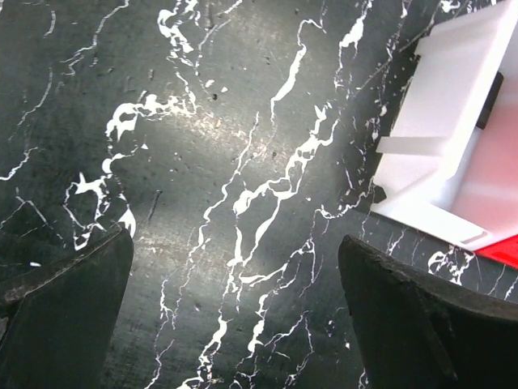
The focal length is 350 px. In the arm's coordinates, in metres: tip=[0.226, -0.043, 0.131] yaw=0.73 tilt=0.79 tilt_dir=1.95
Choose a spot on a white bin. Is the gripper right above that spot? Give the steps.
White bin: pixel (472, 181)
Going straight down, the gripper lands at: (183, 199)
Error right in the image ~ 0.272 m
Error up in the image ~ 0.006 m
Image right, in the arm's axes = (cos(yaw), sin(yaw)) = (cos(0.73), sin(0.73)) = (0.745, 0.667)
Image up, in the arm's axes = (-sin(yaw), cos(yaw)) = (-0.667, 0.745)
Move = error right * image right + error up * image up = 0.272 * (0.745, 0.667) + 0.006 * (-0.667, 0.745) = (0.199, 0.186) m
Target = tip + move = (0.226, -0.043) + (0.199, 0.186) = (0.425, 0.143) m
Length of the move = sqrt(0.199**2 + 0.186**2) = 0.272 m
Lined up (within 0.02 m)? 0.272 >= 0.02, so no
